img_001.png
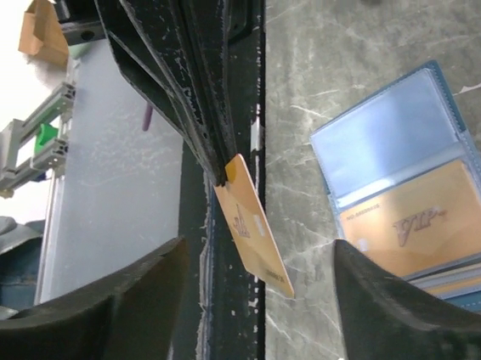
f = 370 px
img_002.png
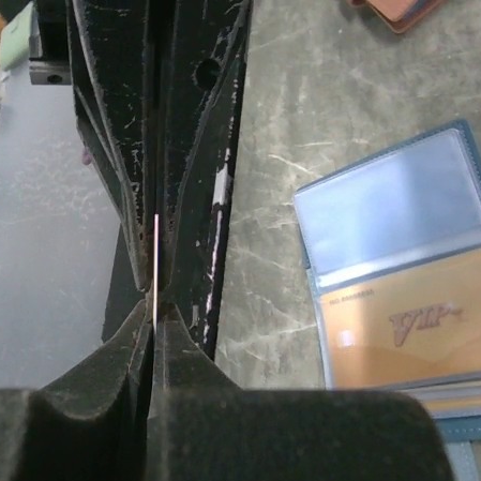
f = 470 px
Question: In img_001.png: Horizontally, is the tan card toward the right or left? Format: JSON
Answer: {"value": "right"}

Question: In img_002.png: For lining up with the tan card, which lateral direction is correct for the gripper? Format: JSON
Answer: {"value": "right"}

